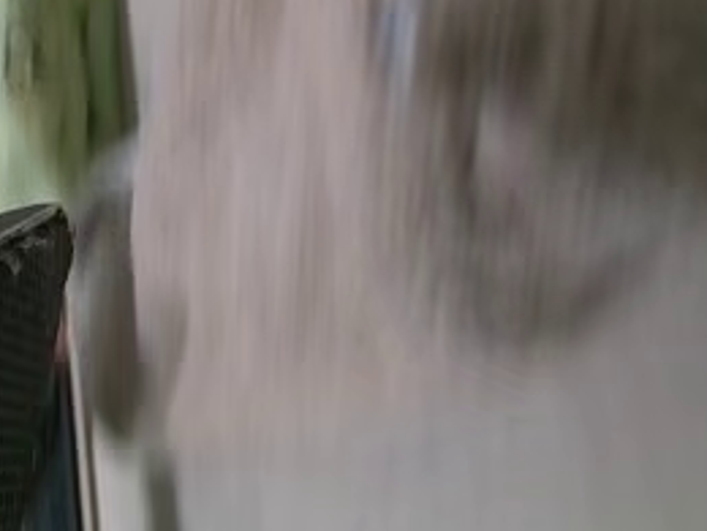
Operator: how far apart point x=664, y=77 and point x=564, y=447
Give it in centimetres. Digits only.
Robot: 5.8
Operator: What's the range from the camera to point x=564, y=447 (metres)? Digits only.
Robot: 0.129
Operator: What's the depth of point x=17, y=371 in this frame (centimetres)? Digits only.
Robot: 8.8
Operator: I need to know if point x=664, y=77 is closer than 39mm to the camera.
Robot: No.
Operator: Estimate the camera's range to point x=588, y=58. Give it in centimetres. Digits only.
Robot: 8.7
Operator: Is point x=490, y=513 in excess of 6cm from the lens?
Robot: Yes.
